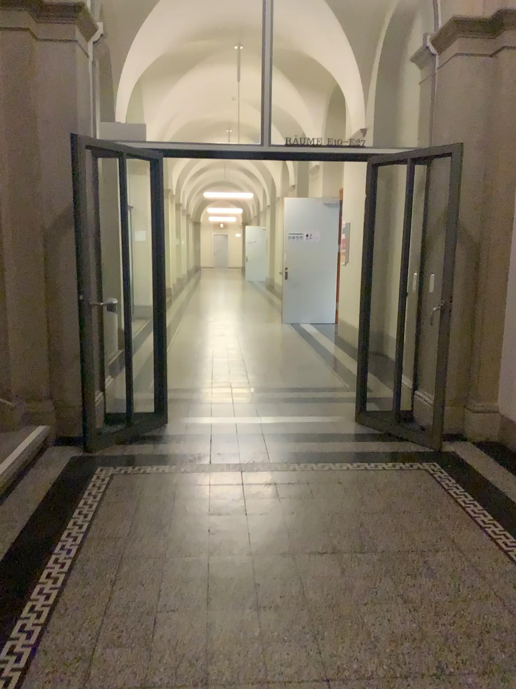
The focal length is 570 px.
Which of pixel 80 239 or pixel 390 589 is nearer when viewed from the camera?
pixel 390 589

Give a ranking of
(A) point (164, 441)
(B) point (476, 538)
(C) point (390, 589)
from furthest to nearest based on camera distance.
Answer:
(A) point (164, 441)
(B) point (476, 538)
(C) point (390, 589)

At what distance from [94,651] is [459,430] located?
323cm

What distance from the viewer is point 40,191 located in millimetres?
3984

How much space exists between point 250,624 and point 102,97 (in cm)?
396

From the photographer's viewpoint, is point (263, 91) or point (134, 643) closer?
point (134, 643)

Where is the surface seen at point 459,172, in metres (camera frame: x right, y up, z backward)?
(1.52, 1.23, -4.28)

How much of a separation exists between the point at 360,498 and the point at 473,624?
3.66ft

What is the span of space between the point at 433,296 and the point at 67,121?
307 centimetres

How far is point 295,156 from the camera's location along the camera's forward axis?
4.41 m

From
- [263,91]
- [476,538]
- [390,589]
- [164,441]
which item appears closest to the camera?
[390,589]

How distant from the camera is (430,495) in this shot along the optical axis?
11.0ft

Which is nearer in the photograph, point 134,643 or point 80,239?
point 134,643

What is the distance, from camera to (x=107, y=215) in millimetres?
4652

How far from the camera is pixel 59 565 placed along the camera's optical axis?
256 centimetres

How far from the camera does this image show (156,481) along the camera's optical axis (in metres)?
3.48

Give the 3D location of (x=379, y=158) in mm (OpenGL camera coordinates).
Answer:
(927, 1351, -4344)

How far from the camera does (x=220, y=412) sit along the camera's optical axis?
4879 millimetres

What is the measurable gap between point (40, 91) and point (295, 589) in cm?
353

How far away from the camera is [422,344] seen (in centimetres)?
470

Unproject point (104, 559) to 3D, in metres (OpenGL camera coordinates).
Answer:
(-0.69, -1.01, -2.61)

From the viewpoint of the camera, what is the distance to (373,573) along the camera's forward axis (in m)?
2.53

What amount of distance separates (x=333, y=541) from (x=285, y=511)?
384 mm
